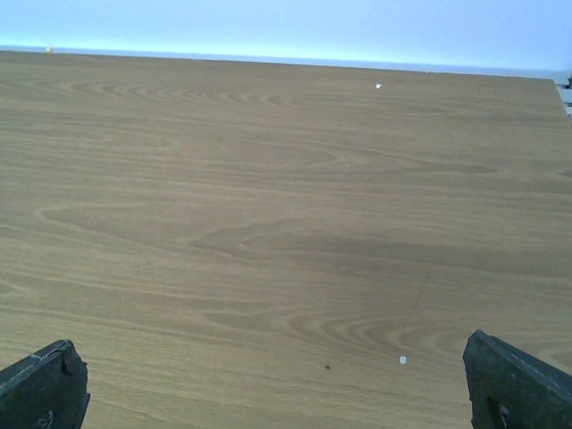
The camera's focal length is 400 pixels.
larger camera distance the surface at [249, 187] or the surface at [90, 114]: the surface at [90, 114]
range the surface at [90, 114] to the surface at [249, 187]: 20 cm
distance from camera to the surface at [520, 255]: 30 cm
the surface at [373, 309] depth value: 28 cm
the surface at [509, 85] camera depth: 42 cm
the surface at [338, 30] distance to camera: 45 cm
